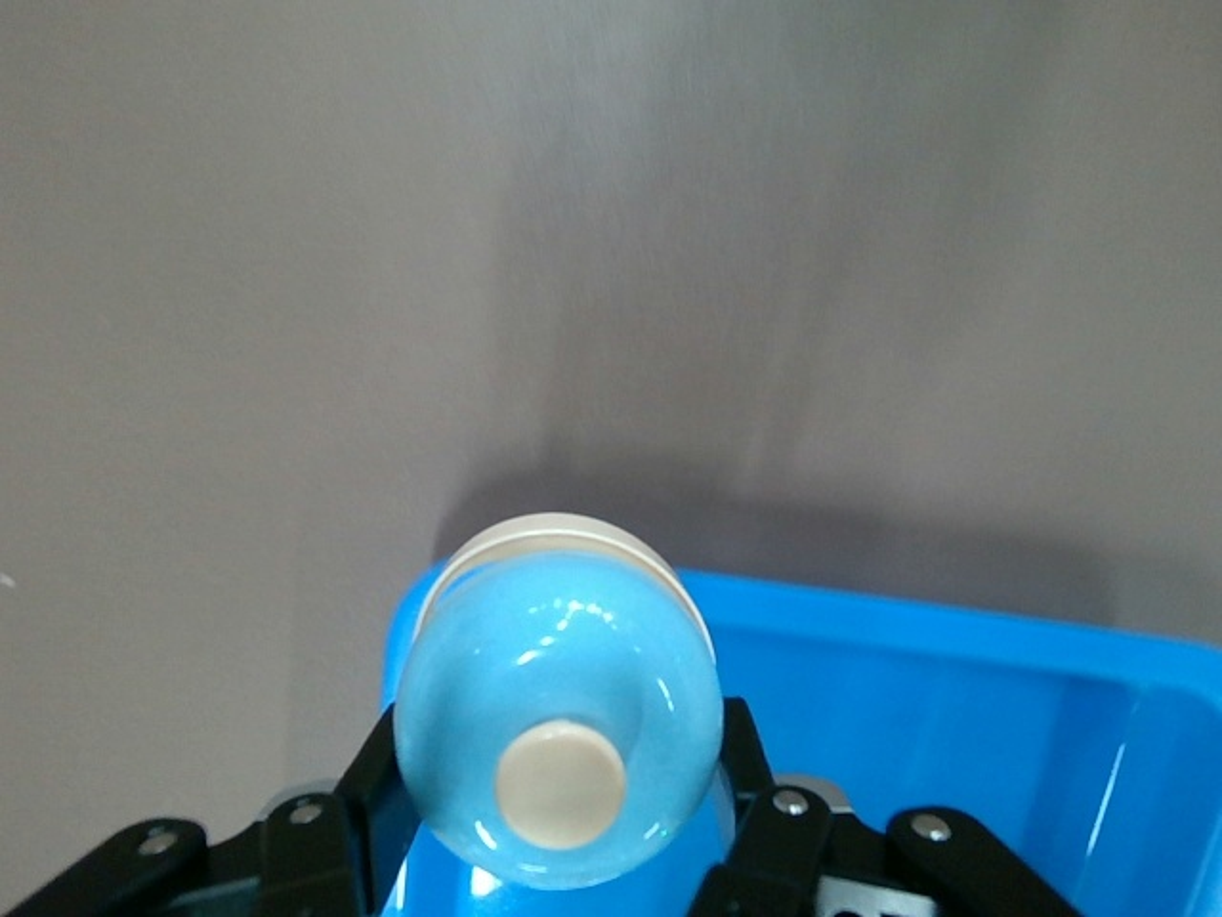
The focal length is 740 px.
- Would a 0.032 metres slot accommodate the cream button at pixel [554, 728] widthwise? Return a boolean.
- true
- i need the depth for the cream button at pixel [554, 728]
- 0.114 metres
